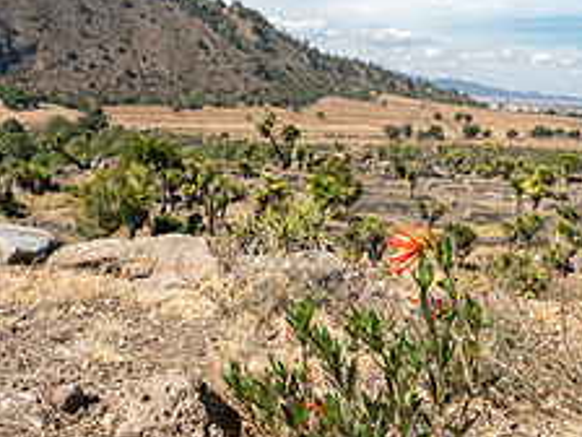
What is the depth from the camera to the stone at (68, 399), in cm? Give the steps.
Edges: (43, 395), (98, 399)
Actual size across the line of sight ≈ 29.4 cm
Apparent size = √((98 - 43)² + (399 - 395)²) = 55 px
Focal length ≈ 580 px
Depth = focal length × actual size / apparent size = 580 × 29.4 / 55 = 310.0 cm
